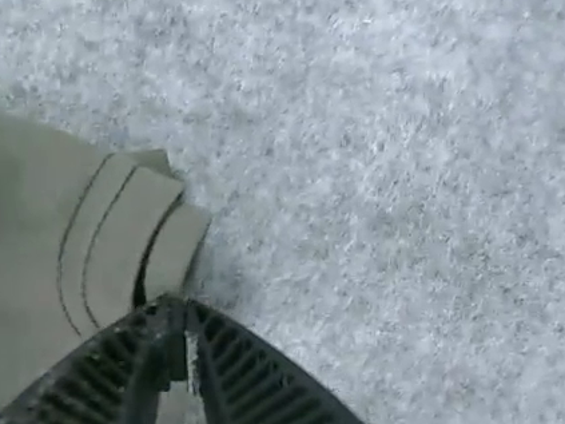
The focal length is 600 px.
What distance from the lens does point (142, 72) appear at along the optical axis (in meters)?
0.166

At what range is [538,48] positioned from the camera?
7.85 inches

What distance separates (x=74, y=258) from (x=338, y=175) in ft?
0.264

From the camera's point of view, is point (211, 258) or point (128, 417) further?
point (211, 258)

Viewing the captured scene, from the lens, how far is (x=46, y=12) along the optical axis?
15.9 centimetres

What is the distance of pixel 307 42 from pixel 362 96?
23 millimetres

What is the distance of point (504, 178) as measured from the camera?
0.200 meters

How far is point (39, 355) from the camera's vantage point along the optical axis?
0.515 feet

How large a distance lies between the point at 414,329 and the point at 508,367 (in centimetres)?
3.6

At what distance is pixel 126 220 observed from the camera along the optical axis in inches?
6.26

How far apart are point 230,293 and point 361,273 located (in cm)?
4.1

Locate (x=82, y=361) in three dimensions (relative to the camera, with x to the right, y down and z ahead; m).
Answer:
(-0.036, 0.027, 0.104)

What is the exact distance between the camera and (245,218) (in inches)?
6.97

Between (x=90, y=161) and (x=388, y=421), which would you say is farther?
(x=388, y=421)

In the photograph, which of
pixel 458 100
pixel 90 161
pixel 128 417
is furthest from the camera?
pixel 458 100

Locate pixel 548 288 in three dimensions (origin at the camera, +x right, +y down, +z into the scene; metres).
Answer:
(0.086, 0.025, 0.208)

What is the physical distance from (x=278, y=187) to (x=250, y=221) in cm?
1.3

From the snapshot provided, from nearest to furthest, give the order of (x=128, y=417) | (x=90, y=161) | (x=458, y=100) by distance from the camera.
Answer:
1. (x=128, y=417)
2. (x=90, y=161)
3. (x=458, y=100)

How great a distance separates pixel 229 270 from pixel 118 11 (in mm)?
78

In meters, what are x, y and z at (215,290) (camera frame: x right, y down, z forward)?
(-0.020, 0.023, 0.176)

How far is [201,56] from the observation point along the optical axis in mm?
170

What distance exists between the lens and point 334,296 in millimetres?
187

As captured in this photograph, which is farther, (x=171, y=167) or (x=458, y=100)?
(x=458, y=100)
